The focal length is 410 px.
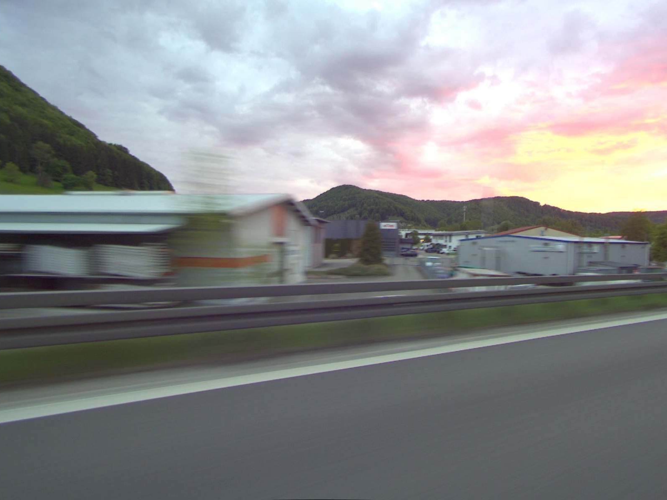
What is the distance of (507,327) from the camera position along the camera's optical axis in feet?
27.3

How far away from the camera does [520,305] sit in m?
8.88

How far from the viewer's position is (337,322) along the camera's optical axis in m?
6.24

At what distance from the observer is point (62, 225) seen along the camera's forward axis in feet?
76.5

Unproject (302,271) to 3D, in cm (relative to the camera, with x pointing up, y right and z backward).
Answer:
(-217, -342, -4406)

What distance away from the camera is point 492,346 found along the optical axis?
22.1 feet

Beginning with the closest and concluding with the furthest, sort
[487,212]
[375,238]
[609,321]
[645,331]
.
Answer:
[645,331], [609,321], [487,212], [375,238]

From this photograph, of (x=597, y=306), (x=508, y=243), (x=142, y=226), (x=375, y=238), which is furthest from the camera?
(x=375, y=238)

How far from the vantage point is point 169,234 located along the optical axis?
26512mm

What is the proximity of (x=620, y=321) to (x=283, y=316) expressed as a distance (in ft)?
26.0

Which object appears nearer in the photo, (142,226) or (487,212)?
(142,226)

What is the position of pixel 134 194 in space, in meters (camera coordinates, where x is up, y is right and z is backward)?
(4.81, -18.08, -36.84)

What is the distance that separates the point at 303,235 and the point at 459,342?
38.1 meters

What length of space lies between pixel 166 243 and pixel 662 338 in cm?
2555

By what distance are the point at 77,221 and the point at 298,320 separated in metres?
23.8

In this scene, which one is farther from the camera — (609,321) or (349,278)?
(349,278)

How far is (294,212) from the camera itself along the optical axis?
134 feet

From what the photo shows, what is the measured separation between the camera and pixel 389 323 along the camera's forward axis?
728cm

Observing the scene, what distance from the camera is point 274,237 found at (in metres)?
33.7

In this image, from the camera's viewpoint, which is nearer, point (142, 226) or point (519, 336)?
point (519, 336)

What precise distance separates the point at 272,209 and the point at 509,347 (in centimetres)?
2805

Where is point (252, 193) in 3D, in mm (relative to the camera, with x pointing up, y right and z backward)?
(4717, -7133, -35841)

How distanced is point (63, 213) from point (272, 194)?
14915 millimetres
